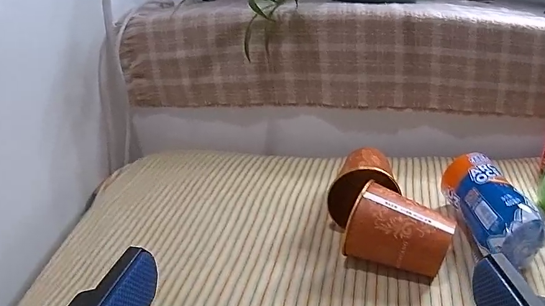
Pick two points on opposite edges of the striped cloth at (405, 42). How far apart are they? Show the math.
Actual span ≈ 13.8 cm
Edges: (404, 109), (406, 4)
Span in the image = √((406 - 404)² + (109 - 4)²) = 105 px
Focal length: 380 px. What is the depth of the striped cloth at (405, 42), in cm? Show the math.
Depth = focal length × actual span / span in the image = 380 × 13.8 / 105 = 49.9 cm
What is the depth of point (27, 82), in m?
0.347
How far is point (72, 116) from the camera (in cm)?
43.8
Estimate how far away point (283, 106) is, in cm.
52.6
